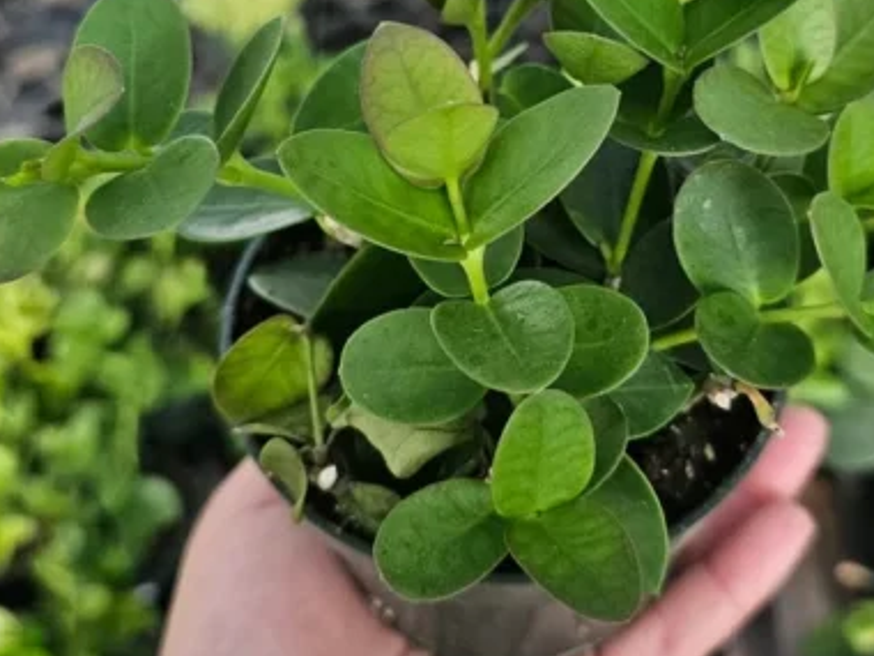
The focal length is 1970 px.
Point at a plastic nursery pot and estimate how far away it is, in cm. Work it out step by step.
Location: (497, 597)
Endpoints: (221, 353), (608, 638)
Apparent size = sqrt((608 - 221)^2 + (638 - 353)^2) = 481 px
Actual size ≈ 9.0 cm
Depth = focal length * actual size / apparent size = 1970 * 9.0 / 481 = 36.9 cm
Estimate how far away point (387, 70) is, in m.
0.28
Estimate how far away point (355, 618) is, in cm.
39.3
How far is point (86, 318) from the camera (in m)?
0.49
